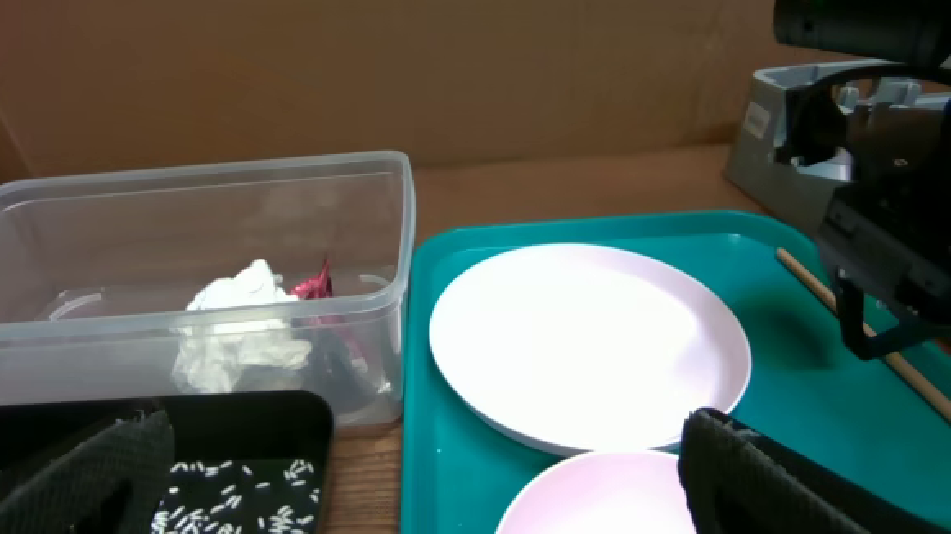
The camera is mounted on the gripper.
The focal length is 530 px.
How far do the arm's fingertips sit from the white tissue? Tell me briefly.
About 18.5 centimetres straight-line.
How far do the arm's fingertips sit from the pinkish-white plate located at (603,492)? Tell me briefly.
About 16.0 centimetres straight-line.
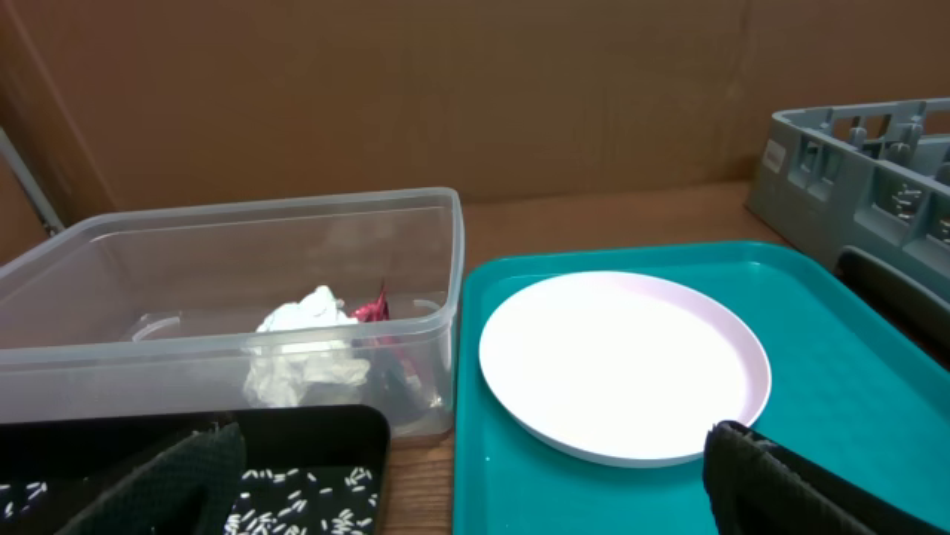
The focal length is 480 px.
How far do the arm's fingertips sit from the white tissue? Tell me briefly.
About 18.5 centimetres straight-line.
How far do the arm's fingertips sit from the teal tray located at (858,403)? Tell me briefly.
About 31.5 centimetres straight-line.
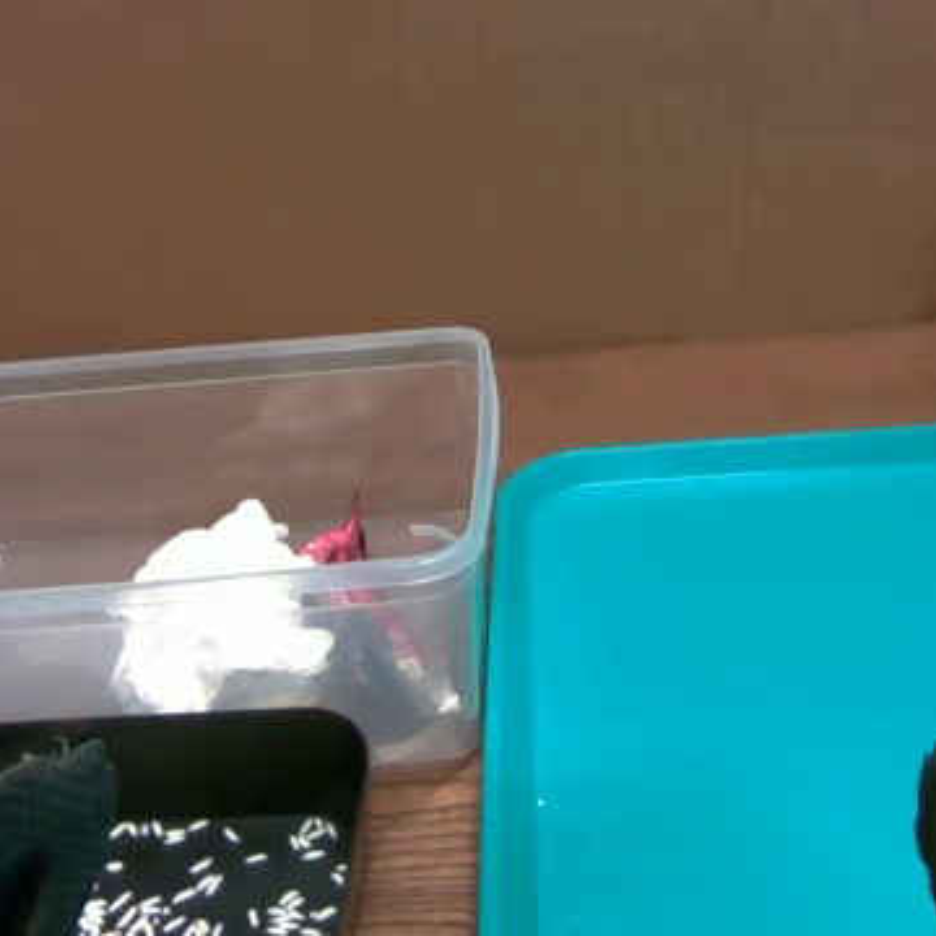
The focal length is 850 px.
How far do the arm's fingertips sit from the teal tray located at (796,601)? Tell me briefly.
About 29.0 centimetres straight-line.
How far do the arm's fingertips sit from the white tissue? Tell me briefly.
About 17.7 centimetres straight-line.
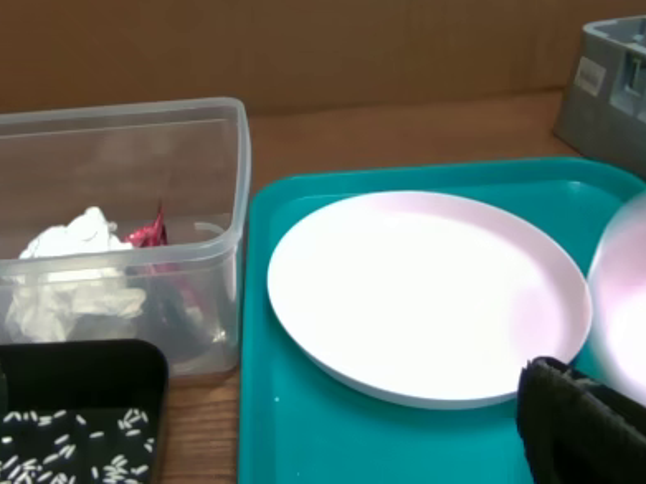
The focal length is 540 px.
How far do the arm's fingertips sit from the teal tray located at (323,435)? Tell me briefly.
About 19.2 centimetres straight-line.
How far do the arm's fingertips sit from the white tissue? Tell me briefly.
About 18.5 centimetres straight-line.
